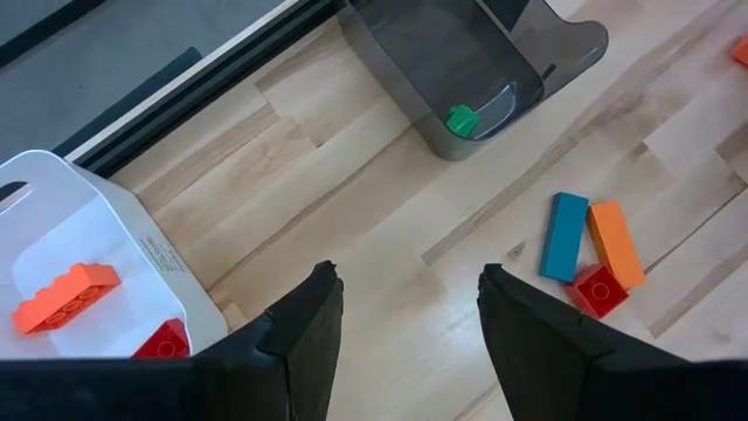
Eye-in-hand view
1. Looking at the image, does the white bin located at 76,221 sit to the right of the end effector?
No.
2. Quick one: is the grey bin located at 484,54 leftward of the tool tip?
No.
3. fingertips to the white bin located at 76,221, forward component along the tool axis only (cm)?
Roughly 21 cm.
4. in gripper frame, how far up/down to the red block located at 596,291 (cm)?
Down by 11 cm.
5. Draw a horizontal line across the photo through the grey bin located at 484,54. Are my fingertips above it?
No.
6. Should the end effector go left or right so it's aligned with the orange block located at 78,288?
Left.
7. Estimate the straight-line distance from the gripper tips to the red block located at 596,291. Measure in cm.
Roughly 26 cm.
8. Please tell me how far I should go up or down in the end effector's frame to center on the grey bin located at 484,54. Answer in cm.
Up by 8 cm.
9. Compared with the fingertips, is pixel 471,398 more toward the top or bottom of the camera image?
Bottom.
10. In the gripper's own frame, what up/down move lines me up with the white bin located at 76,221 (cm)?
Down by 6 cm.
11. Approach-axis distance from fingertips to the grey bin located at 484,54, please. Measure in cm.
Roughly 29 cm.
